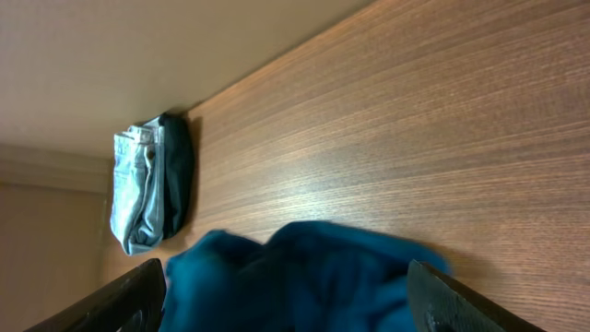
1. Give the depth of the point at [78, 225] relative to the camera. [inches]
35.8 in, roughly.
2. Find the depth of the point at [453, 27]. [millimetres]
Close to 314 mm.
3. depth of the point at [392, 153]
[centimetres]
Estimated at 33.8 cm.
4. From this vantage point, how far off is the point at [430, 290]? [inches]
I'd say 3.2 in.
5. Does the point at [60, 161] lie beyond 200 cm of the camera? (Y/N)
N
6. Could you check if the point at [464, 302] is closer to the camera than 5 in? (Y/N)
Y
